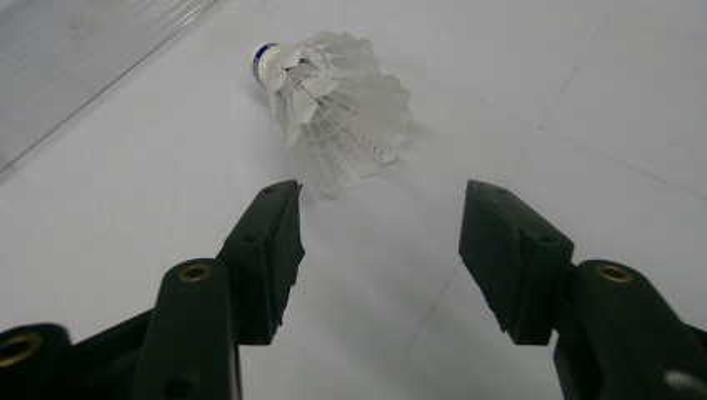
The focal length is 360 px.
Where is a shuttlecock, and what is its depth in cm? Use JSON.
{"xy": [332, 110], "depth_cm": 21.0}
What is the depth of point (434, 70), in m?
0.221
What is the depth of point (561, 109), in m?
0.199
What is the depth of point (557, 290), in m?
0.075
